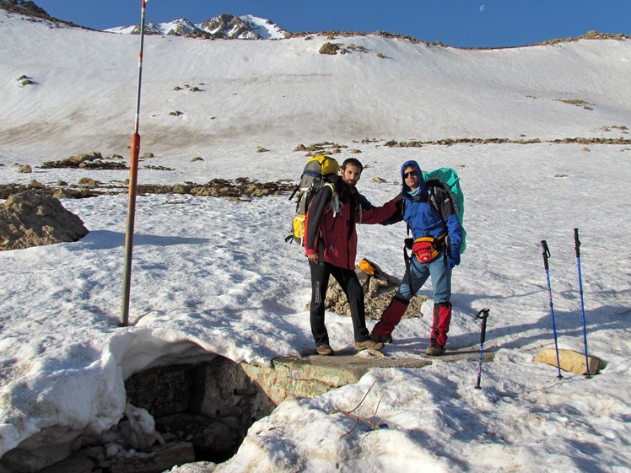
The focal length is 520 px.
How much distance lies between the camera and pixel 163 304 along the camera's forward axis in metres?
5.60

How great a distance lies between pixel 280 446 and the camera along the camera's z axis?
321 cm

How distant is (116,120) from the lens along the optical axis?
30.2 meters

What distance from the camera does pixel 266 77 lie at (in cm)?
3869

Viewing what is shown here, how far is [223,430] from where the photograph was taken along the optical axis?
14.6 feet

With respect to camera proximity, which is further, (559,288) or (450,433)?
(559,288)

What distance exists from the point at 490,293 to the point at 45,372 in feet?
16.8

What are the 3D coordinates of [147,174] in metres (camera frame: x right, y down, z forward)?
(-5.57, -2.07, 17.22)

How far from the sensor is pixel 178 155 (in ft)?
78.7

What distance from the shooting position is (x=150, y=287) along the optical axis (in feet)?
19.9

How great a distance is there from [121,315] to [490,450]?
11.5 feet

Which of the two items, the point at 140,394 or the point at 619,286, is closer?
the point at 140,394

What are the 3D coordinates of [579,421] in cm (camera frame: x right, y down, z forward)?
(168, 118, 332)

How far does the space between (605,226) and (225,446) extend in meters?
10.2

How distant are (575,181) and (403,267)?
12678mm

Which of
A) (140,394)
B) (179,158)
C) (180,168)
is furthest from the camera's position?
(179,158)

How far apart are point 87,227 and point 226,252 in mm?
2627

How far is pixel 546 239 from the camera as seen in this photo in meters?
10.1

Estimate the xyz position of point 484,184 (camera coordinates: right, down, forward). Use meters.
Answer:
(5.51, -1.70, 16.95)

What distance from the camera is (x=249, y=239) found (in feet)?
28.3

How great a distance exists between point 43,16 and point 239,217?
48.0 m

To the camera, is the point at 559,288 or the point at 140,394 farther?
the point at 559,288

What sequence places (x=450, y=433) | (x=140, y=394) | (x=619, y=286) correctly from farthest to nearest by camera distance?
(x=619, y=286) > (x=140, y=394) > (x=450, y=433)
